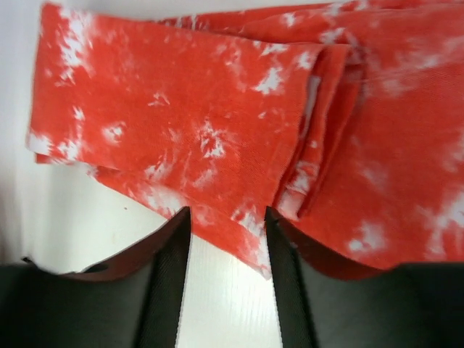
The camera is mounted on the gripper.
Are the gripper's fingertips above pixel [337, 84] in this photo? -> No
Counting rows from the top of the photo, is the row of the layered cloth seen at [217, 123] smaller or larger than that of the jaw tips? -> Smaller
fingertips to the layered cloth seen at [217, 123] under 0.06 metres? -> No
